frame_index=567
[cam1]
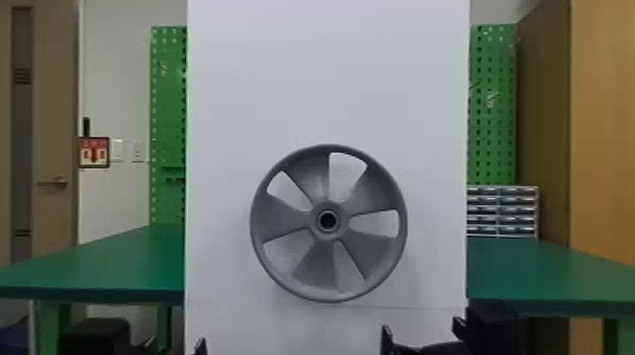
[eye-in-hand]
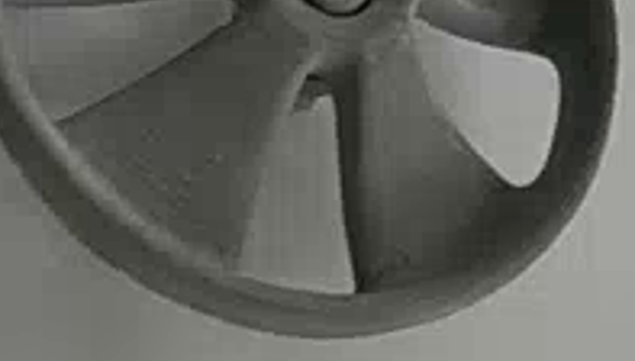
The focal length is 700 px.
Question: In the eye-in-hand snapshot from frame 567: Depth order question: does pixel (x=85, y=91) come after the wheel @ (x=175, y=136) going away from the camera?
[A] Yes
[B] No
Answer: A

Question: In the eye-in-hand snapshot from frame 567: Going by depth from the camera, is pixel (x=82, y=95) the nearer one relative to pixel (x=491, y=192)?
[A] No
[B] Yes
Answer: A

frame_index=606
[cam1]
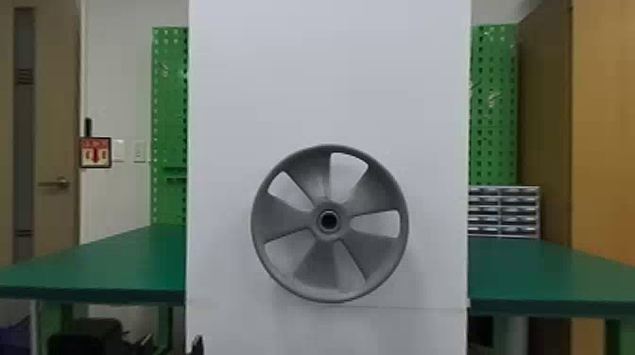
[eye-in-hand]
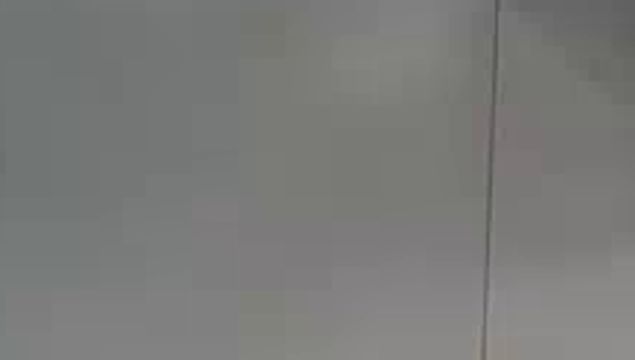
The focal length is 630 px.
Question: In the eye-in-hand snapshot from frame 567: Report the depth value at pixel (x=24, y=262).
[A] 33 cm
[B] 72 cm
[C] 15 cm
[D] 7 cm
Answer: A

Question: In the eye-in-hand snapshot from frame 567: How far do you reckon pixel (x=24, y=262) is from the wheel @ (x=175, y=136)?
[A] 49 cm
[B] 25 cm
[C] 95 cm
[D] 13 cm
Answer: D

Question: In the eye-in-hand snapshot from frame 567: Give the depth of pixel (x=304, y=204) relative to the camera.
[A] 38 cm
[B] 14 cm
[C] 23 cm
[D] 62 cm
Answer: A

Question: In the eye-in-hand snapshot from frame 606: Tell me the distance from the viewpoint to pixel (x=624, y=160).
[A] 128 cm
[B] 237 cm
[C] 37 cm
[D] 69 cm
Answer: C

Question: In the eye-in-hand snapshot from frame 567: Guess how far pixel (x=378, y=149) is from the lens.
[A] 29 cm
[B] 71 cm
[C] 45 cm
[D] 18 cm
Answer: A

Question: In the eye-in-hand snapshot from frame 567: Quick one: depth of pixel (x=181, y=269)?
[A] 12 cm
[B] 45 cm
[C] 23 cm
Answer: C

